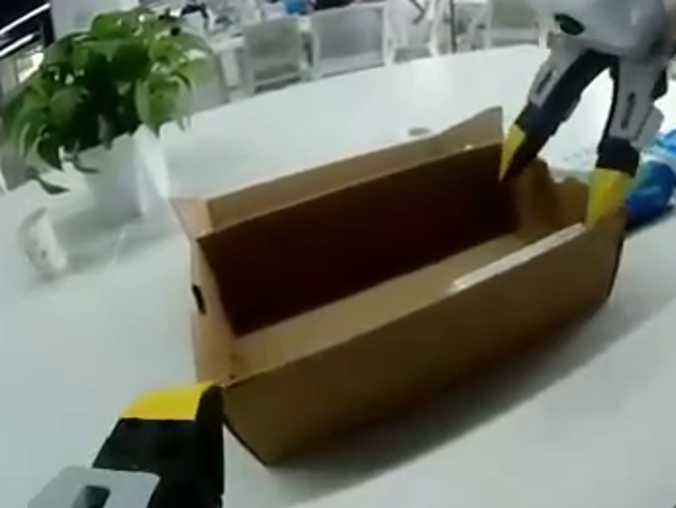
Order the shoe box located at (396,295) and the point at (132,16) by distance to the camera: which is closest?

The shoe box located at (396,295) is the nearer one.

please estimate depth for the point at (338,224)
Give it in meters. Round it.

The depth is 0.35 meters.

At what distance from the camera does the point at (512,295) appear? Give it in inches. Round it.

The camera is 9 inches from the point at (512,295).

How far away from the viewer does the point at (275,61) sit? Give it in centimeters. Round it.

Roughly 299 centimeters from the viewpoint.

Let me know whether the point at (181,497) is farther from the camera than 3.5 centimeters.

Yes

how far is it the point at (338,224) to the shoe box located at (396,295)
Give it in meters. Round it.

Best guess: 0.08 meters.

